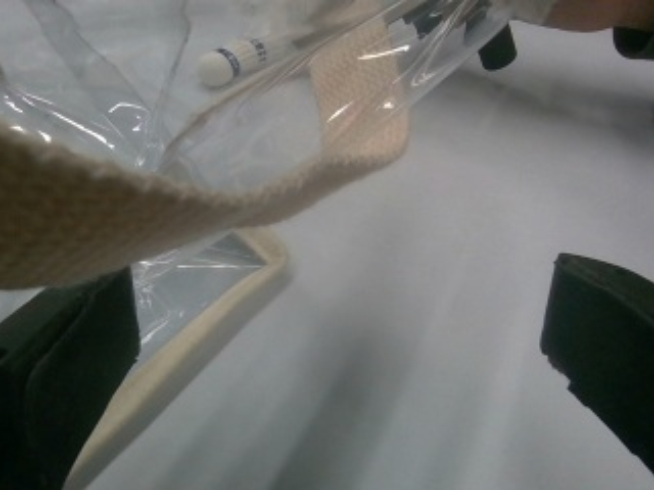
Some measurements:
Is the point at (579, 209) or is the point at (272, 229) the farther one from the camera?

the point at (579, 209)

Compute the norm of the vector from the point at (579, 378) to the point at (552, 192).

about 7.9 inches

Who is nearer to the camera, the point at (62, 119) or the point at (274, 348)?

the point at (274, 348)

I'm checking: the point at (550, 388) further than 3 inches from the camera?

yes

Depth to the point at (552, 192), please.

about 10.0 inches

